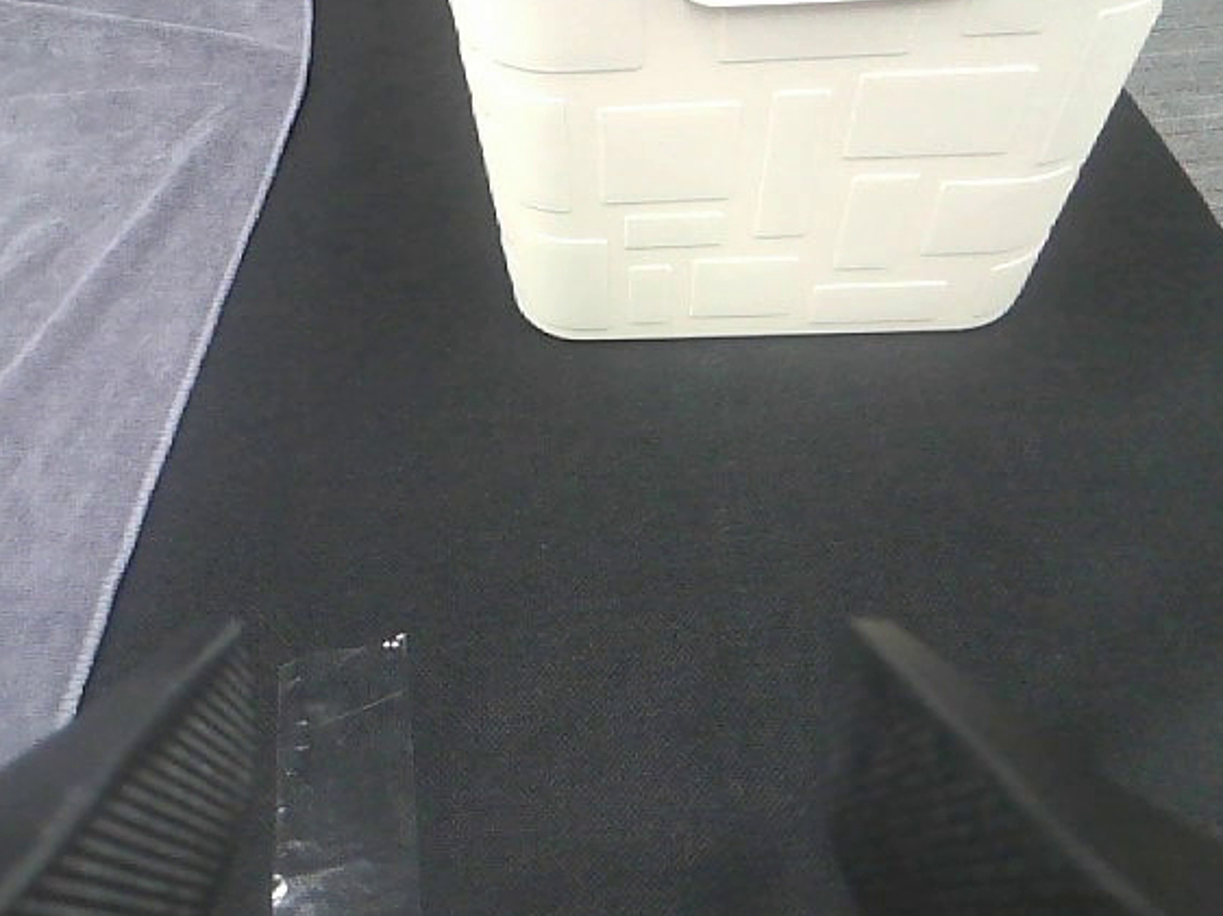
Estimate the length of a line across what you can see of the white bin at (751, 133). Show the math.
Real span ~ 22.0 cm
Edges: (482, 135), (1095, 135)
Span in the image = 1095 - 482 = 613 px
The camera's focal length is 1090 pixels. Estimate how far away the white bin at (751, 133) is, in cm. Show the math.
Depth = focal length * real span / span in the image = 1090 * 22.0 / 613 = 39.1 cm
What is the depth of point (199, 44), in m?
0.644
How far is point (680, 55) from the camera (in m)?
0.364
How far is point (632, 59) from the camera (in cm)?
36.6
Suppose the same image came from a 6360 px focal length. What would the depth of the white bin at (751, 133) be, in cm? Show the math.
Depth = focal length * real span / span in the image = 6360 * 22.0 / 613 = 228.3 cm
